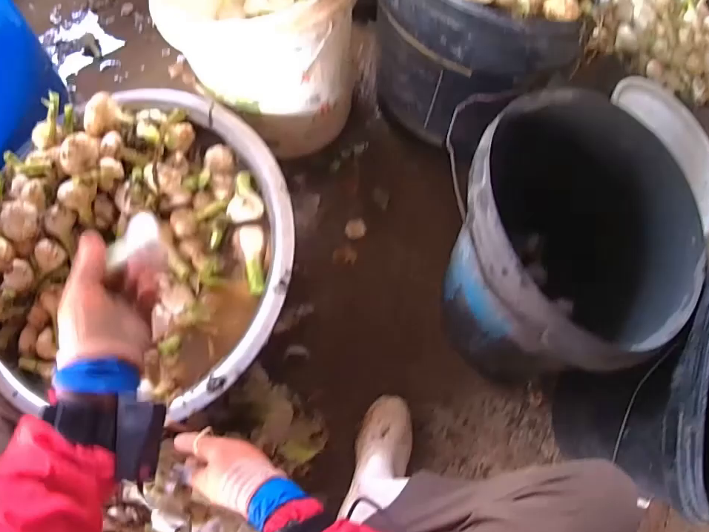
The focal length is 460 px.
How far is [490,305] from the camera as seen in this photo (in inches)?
20.37

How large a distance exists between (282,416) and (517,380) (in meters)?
0.390

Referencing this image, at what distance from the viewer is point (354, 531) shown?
378mm

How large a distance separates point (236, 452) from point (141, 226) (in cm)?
25.0

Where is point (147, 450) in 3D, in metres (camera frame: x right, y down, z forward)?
(-0.142, 0.141, 0.293)

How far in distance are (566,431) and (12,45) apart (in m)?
1.161

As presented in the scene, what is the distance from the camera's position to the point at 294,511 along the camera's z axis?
38.2cm

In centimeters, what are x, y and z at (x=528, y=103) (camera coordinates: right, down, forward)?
(21.6, -17.5, 48.3)

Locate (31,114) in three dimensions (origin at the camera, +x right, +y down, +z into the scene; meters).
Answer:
(-0.580, -0.279, 0.646)

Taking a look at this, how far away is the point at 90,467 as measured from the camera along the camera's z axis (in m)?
0.265

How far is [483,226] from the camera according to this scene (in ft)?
1.500

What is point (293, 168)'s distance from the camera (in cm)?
85.1

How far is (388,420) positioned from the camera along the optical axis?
2.147 feet

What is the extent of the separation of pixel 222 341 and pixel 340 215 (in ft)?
1.072

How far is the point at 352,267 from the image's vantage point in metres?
0.787

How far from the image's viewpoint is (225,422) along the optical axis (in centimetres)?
63.3
